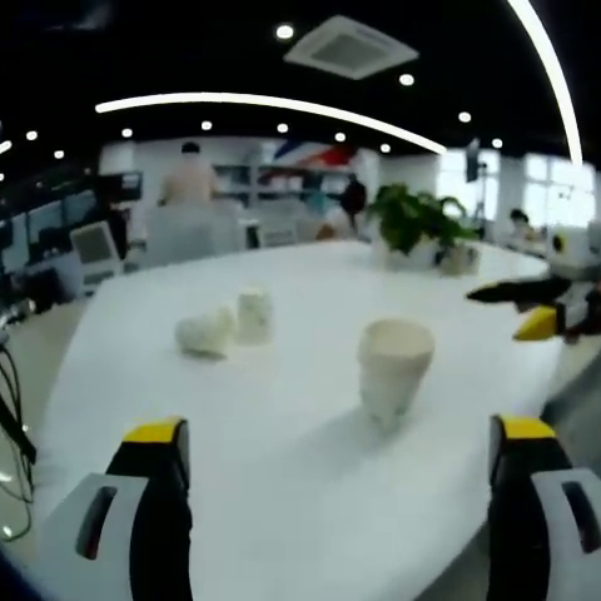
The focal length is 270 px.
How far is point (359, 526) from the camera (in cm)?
15.9
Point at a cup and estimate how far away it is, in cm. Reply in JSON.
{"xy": [383, 357], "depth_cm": 22.0}
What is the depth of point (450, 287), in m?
0.740
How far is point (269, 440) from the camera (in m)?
0.247
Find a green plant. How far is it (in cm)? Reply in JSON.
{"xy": [411, 218], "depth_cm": 79.5}
